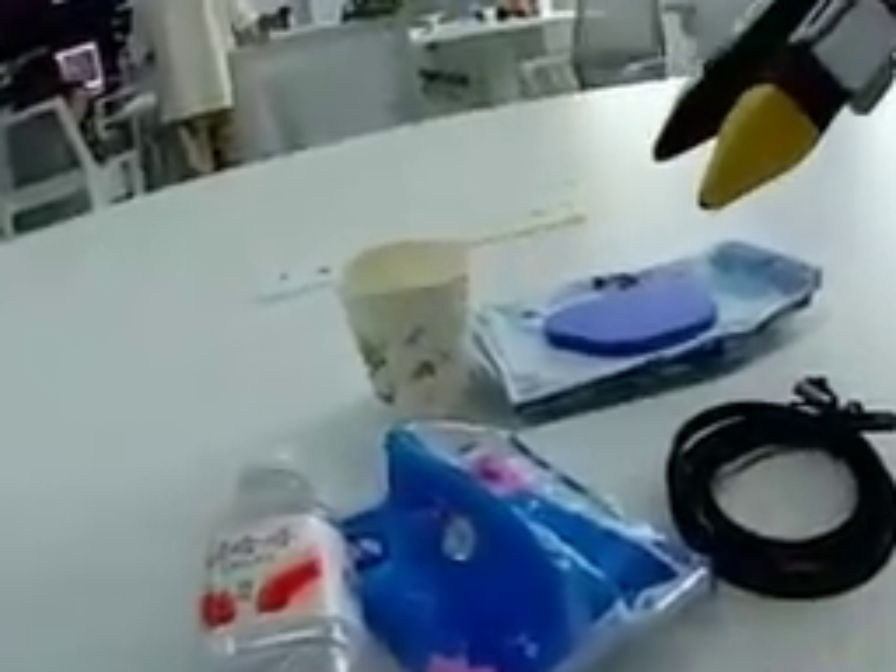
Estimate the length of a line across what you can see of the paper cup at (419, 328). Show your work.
True span: about 5.6 cm
Opposite edges: (352, 331), (468, 327)
Span in the image = sqrt((468 - 352)^2 + (331 - 327)^2) = 116 px
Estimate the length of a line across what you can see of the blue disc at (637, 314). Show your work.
True span: about 10.3 cm
Opposite edges: (543, 323), (714, 307)
Span in the image = sqrt((714 - 543)^2 + (323 - 307)^2) = 172 px
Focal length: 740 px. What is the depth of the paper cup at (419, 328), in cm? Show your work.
Depth = focal length * true span / span in the image = 740 * 5.6 / 116 = 35.7 cm
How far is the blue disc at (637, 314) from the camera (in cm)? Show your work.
Depth = focal length * true span / span in the image = 740 * 10.3 / 172 = 44.3 cm
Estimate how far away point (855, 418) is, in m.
0.300
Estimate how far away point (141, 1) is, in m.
2.390
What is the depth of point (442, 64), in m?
3.978
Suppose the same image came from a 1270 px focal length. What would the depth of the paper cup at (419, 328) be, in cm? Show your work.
Depth = focal length * true span / span in the image = 1270 * 5.6 / 116 = 61.3 cm
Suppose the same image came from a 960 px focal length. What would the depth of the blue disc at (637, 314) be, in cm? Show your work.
Depth = focal length * true span / span in the image = 960 * 10.3 / 172 = 57.5 cm
